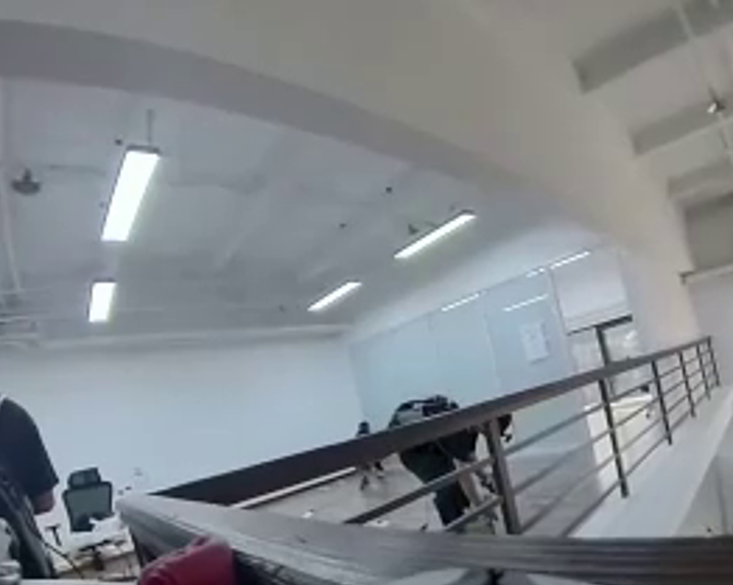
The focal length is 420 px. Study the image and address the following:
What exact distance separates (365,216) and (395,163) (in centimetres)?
116.7

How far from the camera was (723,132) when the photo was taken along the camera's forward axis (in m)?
3.513

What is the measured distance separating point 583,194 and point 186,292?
16.964 feet

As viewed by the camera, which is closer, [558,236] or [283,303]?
[558,236]

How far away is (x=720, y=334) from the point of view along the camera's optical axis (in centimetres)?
510.2

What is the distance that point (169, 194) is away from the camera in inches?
173.03

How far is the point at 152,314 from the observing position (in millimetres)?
5629

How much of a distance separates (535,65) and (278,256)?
443.1cm

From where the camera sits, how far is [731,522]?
4481mm

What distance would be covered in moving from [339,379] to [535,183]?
5.416m

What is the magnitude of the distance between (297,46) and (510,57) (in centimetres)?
177.5

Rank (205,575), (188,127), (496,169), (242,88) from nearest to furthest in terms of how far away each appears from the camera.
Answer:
(205,575) < (242,88) < (496,169) < (188,127)

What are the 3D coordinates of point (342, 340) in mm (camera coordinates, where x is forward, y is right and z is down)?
(7334, -418, 800)

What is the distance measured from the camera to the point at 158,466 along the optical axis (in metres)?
5.335

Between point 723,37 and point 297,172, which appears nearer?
point 723,37

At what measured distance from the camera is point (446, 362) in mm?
5766

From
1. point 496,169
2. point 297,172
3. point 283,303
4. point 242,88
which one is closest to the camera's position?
point 242,88

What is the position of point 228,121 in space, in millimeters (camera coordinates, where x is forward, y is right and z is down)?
(3648, -1198, -1436)

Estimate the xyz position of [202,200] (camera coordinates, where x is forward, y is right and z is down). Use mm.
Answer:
(4648, -1749, -989)

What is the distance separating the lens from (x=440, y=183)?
507.3 centimetres

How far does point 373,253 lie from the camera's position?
6.718 metres

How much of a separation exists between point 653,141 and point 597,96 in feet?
3.559

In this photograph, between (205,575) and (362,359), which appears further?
(362,359)
